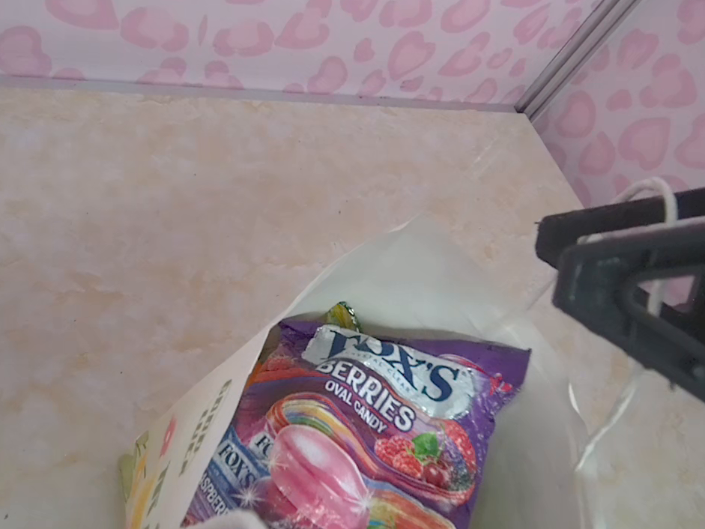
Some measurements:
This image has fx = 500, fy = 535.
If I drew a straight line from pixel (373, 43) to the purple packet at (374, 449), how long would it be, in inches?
approx 23.2 in
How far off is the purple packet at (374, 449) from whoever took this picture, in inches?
About 8.8 in.
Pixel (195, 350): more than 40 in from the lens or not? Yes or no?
no
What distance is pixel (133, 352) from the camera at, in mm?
Maybe 413 mm.
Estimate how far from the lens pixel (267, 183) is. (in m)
The depth is 0.572 m.
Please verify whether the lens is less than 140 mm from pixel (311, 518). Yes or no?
no
